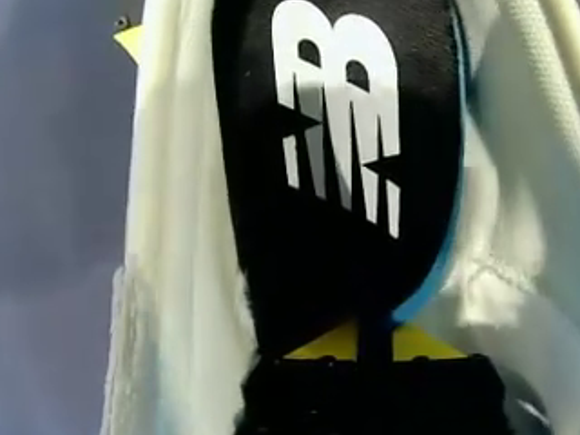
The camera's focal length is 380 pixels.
> Could you estimate how far the point at (129, 8) is from the camera (millimetres)?
81
> Depth of the point at (53, 216) from the viewer (millimetres)?
148
> Any idea how far the point at (135, 78) is from the point at (102, 22) (millimetres)?
36
> Say how far the point at (98, 6) is from the point at (107, 55). [millimetres]
27
> Are the camera and the point at (102, 22) separated by more than 300 mm?
nope
> So is the point at (62, 154) further from the camera than 58 mm, would you say?
yep
> Does the point at (107, 55) fall at a range of less than 80 mm from the camera?
nope
